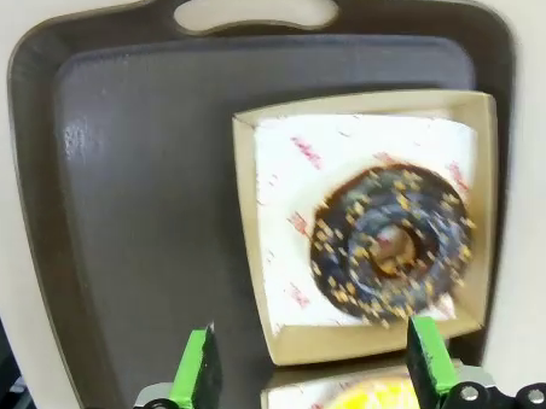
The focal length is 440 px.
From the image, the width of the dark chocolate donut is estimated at 9.0 cm.
